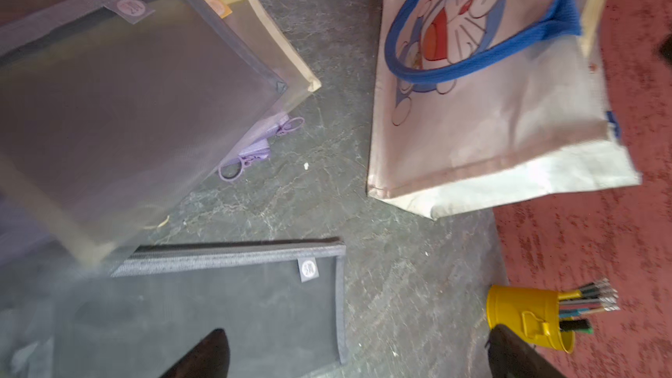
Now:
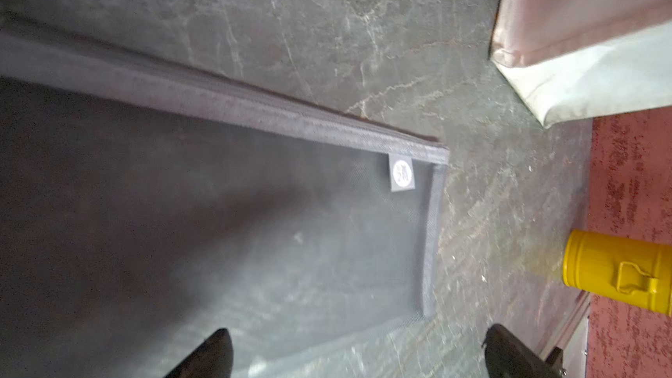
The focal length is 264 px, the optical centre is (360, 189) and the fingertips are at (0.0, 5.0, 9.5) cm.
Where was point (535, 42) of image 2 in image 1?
[393, 183]
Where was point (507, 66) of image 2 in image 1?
[380, 198]
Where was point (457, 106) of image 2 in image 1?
[343, 236]
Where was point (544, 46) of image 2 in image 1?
[400, 185]
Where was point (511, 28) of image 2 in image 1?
[380, 172]
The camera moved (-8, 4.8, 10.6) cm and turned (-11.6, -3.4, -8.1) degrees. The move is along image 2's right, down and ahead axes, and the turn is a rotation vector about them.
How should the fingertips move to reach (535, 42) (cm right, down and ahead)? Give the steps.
Match in image 1: (393, 183)
Lens distortion: small
Without the rotation = (393, 183) rotated by (11.6, 3.4, 8.1) degrees = (414, 134)
Parallax in x = 414 - 535 = -121 px
Pixels from centre = 414 - 360 = 54 px
Depth = (focal length · move right - pixels from centre · move ahead) / parallax = (264 · (-8) - 54 · 10.6) / (-121) = (-2112 - 572.4) / (-121) = -2684.4 / (-121) = 22.2 cm
Right of the camera ≈ 14.9 cm
Down from the camera ≈ -11.7 cm
Offset = (right, down, depth) - fingertips = (14.9, -11.7, 22.2) - (0.0, 5.0, 9.5) = (14.9, -16.7, 12.7) cm
Would closing now pinch that exact spot? no
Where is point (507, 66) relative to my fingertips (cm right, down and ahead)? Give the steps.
Match in image 1: (380, 198)
Lens distortion: small
Without the rotation = (380, 198) rotated by (11.6, 3.4, 8.1) degrees = (399, 148)
Parallax in x = 399 - 507 = -108 px
Pixels from centre = 399 - 360 = 39 px
Depth = (focal length · move right - pixels from centre · move ahead) / parallax = (264 · (-8) - 39 · 10.6) / (-108) = (-2112 - 413.4) / (-108) = -2525.4 / (-108) = 23.4 cm
Right of the camera ≈ 13.1 cm
Down from the camera ≈ -10.2 cm
Offset = (right, down, depth) - fingertips = (13.1, -10.2, 23.4) - (0.0, 5.0, 9.5) = (13.1, -15.2, 13.9) cm
Would closing now pinch that exact spot? no
